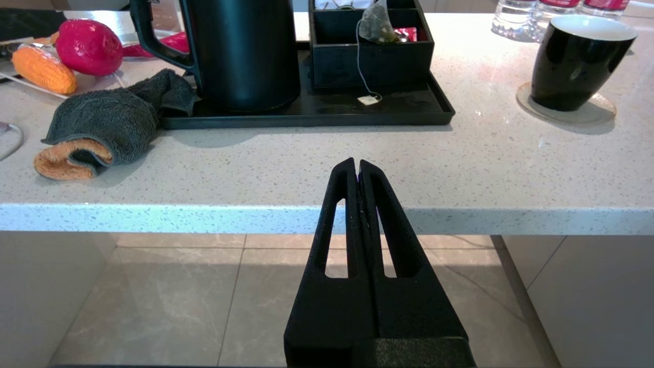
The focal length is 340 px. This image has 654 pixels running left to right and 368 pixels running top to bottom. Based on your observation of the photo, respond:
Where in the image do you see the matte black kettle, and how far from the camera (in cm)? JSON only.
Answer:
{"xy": [243, 50], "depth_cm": 38.9}

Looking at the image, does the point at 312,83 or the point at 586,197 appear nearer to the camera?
the point at 586,197

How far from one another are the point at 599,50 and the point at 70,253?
4.671 ft

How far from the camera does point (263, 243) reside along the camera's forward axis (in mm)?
1322

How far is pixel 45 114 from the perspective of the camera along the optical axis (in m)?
0.439

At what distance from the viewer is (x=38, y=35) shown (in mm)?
668

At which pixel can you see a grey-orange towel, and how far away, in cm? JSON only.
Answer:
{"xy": [103, 122], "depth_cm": 32.9}

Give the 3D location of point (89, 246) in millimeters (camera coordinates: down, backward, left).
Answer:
(224, -1209, 853)

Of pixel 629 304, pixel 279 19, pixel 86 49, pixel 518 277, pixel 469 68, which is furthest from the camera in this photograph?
pixel 518 277

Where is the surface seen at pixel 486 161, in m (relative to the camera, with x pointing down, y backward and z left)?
(-0.024, -0.369, -0.173)

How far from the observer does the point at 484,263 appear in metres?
1.247

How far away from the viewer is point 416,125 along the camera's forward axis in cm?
42.0

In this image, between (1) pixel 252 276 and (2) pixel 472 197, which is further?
(1) pixel 252 276

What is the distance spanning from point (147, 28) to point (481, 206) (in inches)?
16.20

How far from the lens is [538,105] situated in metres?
0.451

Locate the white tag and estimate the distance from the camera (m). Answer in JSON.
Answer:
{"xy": [367, 99], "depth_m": 0.462}

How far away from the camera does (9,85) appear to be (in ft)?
1.657

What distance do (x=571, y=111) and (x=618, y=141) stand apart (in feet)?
0.228

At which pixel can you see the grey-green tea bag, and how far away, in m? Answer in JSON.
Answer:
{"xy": [377, 24], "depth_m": 0.438}

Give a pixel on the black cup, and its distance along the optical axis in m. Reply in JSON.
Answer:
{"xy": [578, 62], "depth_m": 0.405}

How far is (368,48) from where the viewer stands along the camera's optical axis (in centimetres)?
45.3

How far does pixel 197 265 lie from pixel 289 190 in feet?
3.567
